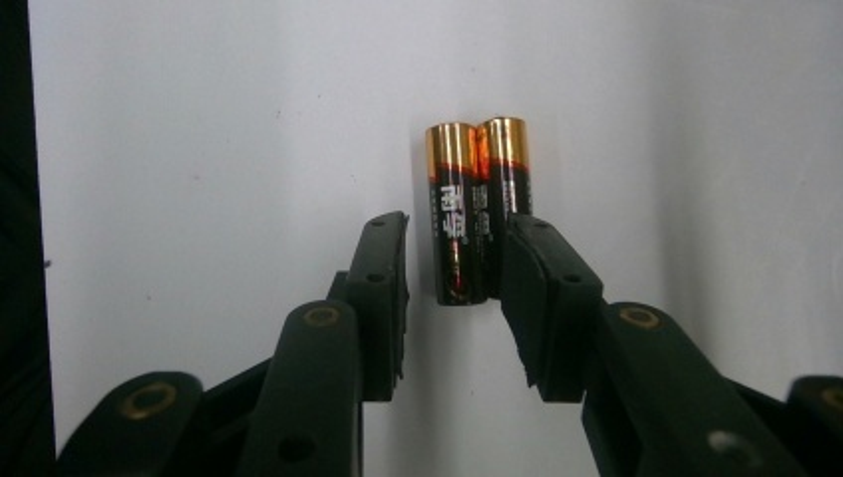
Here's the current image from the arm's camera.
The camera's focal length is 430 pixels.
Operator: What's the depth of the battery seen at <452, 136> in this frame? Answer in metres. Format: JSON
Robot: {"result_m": 0.118}
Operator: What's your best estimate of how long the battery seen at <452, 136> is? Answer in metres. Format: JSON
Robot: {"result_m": 0.048}
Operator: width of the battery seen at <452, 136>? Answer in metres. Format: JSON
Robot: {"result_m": 0.012}
